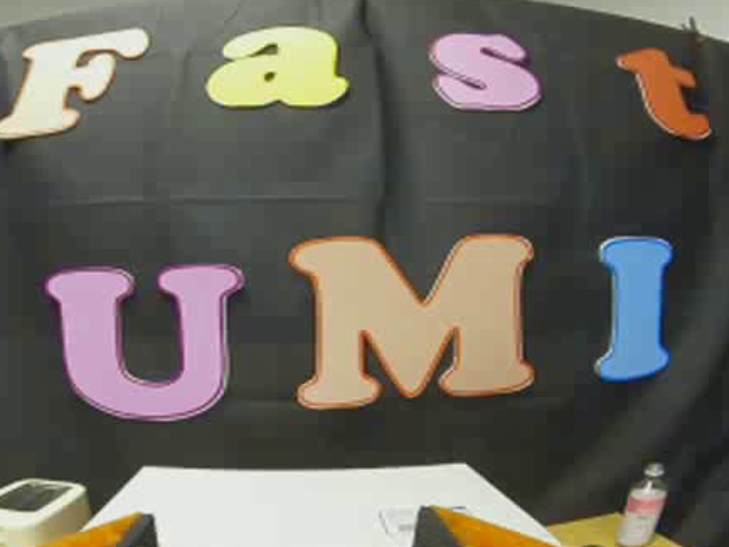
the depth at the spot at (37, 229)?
About 688 millimetres.
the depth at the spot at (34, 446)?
About 658 millimetres.
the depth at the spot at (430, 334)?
About 744 millimetres.
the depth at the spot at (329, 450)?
About 720 millimetres.
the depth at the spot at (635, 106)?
About 807 millimetres.
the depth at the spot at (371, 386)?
About 725 millimetres.
